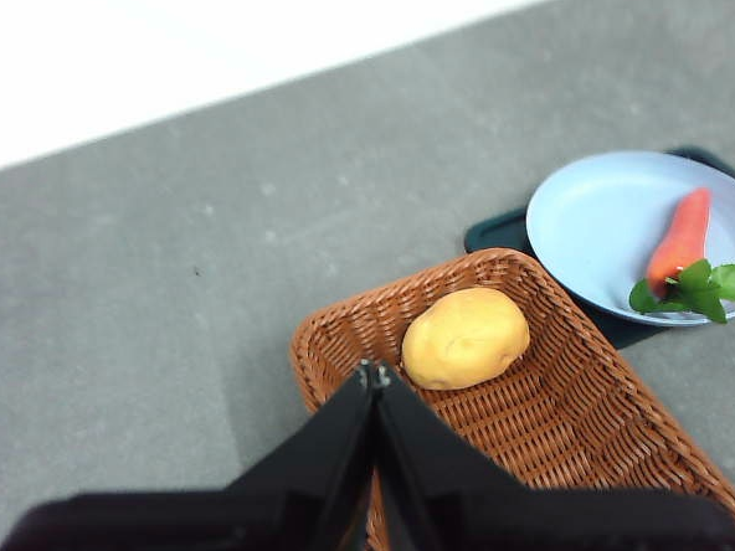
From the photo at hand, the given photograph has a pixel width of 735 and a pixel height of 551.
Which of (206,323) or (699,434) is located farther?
(206,323)

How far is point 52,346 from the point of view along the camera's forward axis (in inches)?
19.95

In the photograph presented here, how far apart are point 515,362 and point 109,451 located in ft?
1.033

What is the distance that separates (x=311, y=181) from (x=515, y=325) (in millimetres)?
317

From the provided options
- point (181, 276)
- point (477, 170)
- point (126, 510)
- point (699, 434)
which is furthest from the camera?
point (477, 170)

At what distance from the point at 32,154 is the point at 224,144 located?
238mm

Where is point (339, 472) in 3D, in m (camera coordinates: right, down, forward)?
(-0.004, 0.029, 0.084)

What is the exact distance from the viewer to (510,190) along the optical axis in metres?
0.576

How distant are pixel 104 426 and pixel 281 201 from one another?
0.276 meters

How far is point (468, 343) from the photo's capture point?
0.378m

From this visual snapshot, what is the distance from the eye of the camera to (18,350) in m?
0.508

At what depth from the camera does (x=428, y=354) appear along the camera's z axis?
38.4 centimetres

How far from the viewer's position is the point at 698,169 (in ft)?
1.721

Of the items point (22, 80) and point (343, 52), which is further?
point (343, 52)

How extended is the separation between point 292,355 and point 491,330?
0.452ft

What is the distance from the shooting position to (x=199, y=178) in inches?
25.42

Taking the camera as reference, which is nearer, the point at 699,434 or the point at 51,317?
the point at 699,434

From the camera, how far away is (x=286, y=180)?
0.627 meters

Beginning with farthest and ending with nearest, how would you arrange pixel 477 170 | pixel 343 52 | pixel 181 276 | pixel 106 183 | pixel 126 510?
pixel 343 52
pixel 106 183
pixel 477 170
pixel 181 276
pixel 126 510

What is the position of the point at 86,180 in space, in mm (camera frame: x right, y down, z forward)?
(-329, -112, 667)

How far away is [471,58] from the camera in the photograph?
750 mm

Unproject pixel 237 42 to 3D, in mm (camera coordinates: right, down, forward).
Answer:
(-160, -289, 699)

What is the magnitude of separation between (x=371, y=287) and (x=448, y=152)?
0.687 feet
